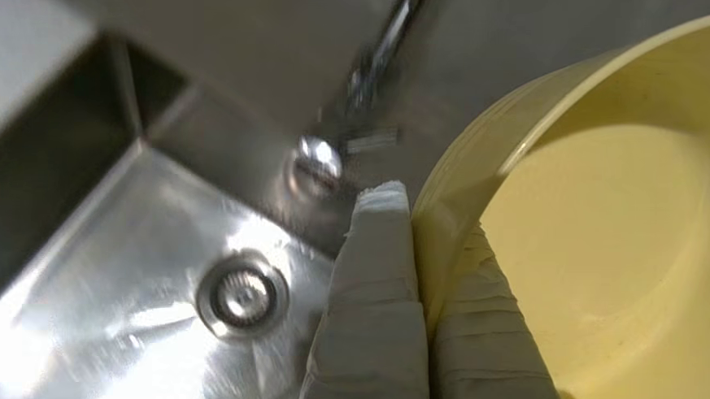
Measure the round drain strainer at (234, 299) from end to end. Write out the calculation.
Real size ≈ 11.7 cm
Edge pixels: (201, 316), (281, 276)
Size in the image = √((281 − 201)² + (316 − 276)²) = 89 px
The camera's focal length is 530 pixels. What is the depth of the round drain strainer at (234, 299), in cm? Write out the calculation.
Depth = focal length × real size ÷ size in the image = 530 × 11.7 ÷ 89 = 69.7 cm
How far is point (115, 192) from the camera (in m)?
0.698
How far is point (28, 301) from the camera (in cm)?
62.9
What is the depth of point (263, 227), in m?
0.740
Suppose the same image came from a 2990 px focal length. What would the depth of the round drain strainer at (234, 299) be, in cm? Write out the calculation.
Depth = focal length × real size ÷ size in the image = 2990 × 11.7 ÷ 89 = 393.1 cm
